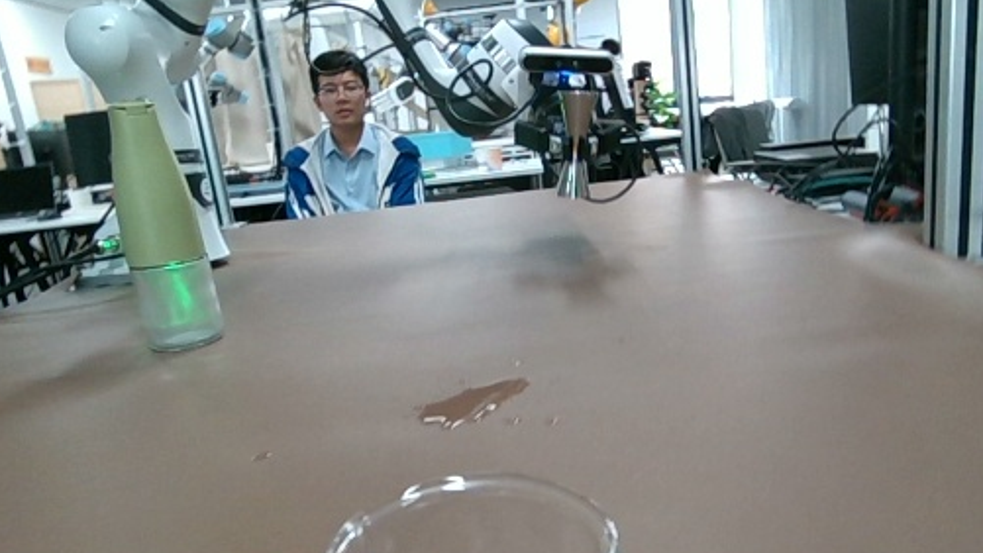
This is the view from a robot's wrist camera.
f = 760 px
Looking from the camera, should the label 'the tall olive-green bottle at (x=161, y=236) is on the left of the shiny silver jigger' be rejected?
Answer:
no
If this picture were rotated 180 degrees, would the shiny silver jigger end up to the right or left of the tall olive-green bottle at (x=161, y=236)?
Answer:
left
